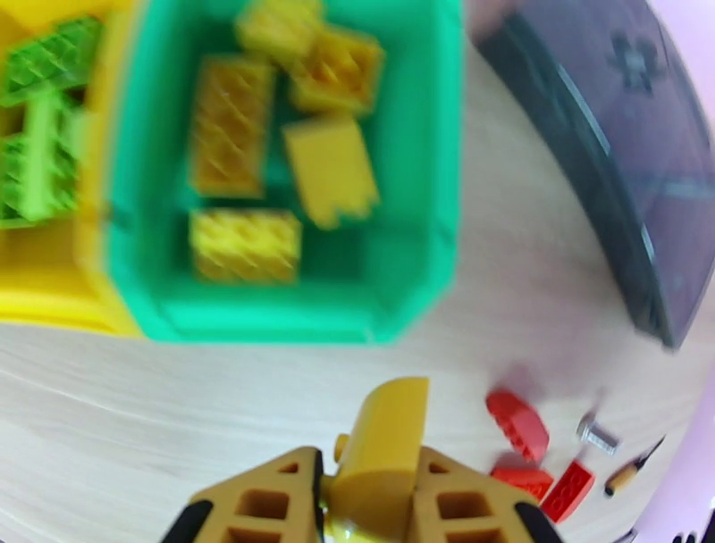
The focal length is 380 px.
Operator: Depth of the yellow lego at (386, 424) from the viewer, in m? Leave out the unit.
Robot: 0.076
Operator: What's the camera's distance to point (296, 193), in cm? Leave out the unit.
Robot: 18.6
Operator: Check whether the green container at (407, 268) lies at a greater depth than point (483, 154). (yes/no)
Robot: no
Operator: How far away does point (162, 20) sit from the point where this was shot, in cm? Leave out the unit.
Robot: 8.9
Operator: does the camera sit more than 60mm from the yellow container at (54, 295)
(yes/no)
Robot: yes
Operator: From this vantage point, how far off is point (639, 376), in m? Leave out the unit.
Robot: 0.299
